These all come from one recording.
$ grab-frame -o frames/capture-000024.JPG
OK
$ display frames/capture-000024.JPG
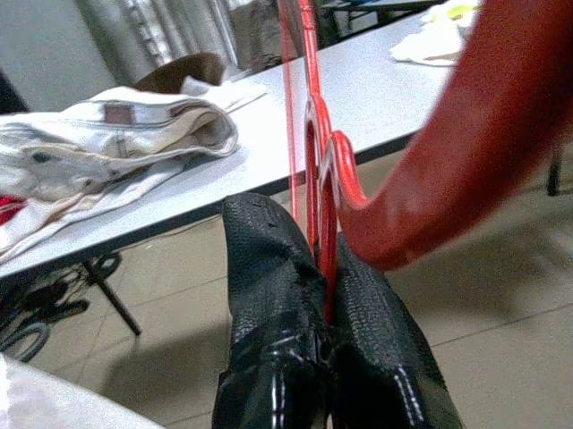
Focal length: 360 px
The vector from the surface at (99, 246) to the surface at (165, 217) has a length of 0.082 m.
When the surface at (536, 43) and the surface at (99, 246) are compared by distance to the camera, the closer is the surface at (536, 43).
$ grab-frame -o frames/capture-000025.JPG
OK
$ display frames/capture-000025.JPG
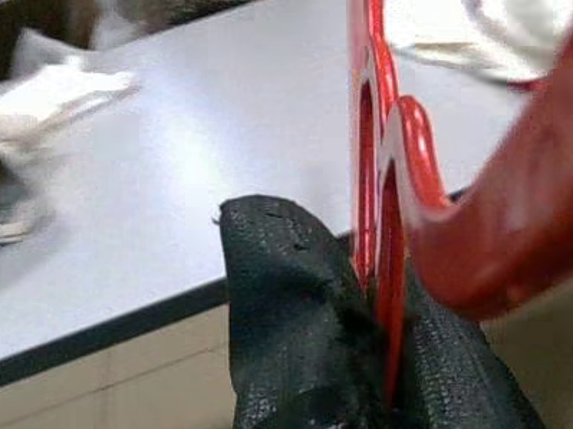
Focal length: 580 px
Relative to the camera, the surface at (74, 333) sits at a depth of 0.281 m.
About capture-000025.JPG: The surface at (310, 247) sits 0.079 m from the camera.
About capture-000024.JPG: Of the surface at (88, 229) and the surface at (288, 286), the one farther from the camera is the surface at (88, 229).
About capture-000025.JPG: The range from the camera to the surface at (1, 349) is 0.285 m.
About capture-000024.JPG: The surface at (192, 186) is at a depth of 0.450 m.
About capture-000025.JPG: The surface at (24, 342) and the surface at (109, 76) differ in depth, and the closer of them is the surface at (24, 342).
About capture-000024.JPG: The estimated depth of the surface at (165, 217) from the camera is 0.402 m.
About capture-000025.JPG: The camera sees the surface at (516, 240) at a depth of 0.051 m.
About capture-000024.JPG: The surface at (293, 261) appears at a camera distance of 0.069 m.
